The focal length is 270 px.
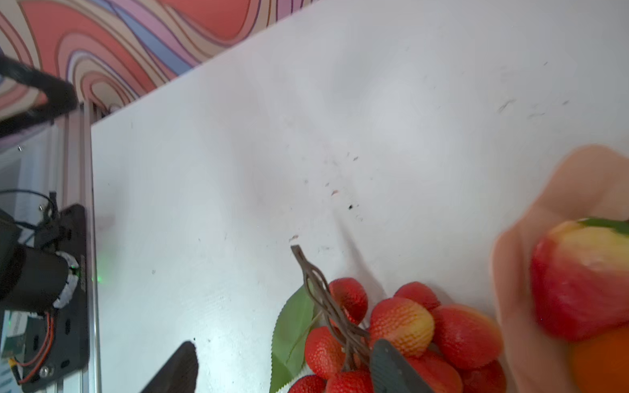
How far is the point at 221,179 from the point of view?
12.88 inches

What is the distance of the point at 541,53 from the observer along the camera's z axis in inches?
13.33

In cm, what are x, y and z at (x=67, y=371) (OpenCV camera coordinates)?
(-25.0, 16.6, 24.2)

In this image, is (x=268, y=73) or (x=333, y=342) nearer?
(x=333, y=342)

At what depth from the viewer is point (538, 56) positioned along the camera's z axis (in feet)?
1.107

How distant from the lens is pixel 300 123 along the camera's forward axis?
0.347 metres

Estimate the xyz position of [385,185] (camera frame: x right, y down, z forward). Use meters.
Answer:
(0.072, -0.010, 0.295)

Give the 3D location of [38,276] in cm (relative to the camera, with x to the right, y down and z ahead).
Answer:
(-28.5, 7.7, 24.5)

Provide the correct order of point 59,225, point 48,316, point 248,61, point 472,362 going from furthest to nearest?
1. point 248,61
2. point 59,225
3. point 48,316
4. point 472,362

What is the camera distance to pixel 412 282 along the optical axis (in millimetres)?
252

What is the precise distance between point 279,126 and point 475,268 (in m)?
0.254

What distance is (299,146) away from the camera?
332 millimetres

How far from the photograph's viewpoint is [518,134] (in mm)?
300

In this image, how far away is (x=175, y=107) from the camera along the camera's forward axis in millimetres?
397

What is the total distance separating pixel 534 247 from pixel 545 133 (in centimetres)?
14.0

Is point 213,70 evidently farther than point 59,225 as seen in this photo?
Yes

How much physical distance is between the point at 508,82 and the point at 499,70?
0.064 feet

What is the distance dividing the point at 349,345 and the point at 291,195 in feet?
0.523

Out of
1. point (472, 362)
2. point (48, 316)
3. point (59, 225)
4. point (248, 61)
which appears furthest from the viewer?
point (248, 61)

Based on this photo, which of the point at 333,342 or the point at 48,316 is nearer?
the point at 333,342

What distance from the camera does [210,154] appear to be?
13.65 inches

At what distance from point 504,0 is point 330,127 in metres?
0.279

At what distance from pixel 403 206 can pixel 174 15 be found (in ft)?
1.485
